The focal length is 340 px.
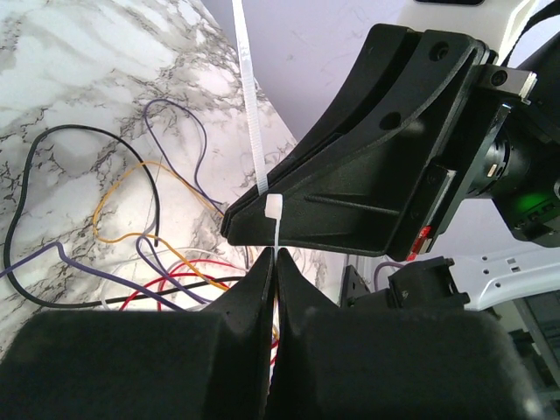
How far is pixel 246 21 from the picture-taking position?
0.62 metres

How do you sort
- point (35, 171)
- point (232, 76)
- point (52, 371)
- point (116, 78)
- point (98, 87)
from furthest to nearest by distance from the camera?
point (232, 76), point (116, 78), point (98, 87), point (35, 171), point (52, 371)

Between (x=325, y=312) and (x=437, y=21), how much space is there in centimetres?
16.3

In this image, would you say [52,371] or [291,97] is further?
[291,97]

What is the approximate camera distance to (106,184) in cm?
25.5

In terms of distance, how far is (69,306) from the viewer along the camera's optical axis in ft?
0.65

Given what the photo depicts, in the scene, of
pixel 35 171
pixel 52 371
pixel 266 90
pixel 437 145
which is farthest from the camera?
pixel 266 90

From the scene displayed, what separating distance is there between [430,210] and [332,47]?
21.70 inches

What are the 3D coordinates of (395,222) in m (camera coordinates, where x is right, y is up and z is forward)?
(0.055, -0.005, 0.164)

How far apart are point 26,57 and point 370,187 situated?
0.26m

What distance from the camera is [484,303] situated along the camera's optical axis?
1.279 feet

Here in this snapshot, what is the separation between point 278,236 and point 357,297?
41.1 cm

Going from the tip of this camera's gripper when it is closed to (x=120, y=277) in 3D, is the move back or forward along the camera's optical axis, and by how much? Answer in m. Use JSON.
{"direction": "forward", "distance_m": 0.081}

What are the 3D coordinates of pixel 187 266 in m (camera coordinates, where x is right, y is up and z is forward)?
(-0.077, -0.046, 0.286)

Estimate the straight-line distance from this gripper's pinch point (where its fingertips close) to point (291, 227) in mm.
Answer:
16

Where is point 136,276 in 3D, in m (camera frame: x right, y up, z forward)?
(-0.102, -0.046, 0.242)

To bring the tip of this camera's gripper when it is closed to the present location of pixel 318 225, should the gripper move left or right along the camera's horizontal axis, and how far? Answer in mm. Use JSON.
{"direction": "right", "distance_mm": 24}

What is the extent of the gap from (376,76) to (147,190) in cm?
20.9

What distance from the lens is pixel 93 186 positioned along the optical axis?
24.5 centimetres

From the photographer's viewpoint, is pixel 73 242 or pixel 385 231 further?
pixel 73 242

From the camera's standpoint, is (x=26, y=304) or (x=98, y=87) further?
(x=98, y=87)

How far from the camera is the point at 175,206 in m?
0.30

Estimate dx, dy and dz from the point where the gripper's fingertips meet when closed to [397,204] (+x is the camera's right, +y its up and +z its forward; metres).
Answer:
(0.061, 0.021, 0.009)

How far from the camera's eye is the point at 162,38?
1.336 ft

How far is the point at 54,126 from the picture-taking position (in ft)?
0.79

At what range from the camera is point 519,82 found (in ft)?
0.42

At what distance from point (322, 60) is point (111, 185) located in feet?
1.64
